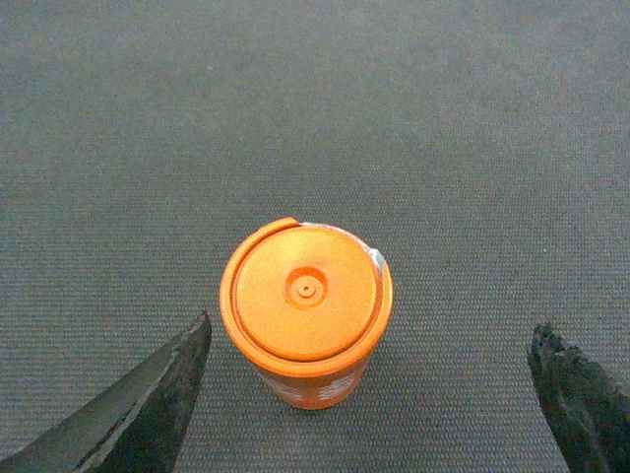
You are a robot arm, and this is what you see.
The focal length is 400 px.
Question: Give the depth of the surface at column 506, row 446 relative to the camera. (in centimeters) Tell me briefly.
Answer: 15.8 cm or so.

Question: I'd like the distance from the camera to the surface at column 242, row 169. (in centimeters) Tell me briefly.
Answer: About 23.1 cm from the camera.

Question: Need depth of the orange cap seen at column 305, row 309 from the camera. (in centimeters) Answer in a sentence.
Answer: The depth is 9.9 cm.

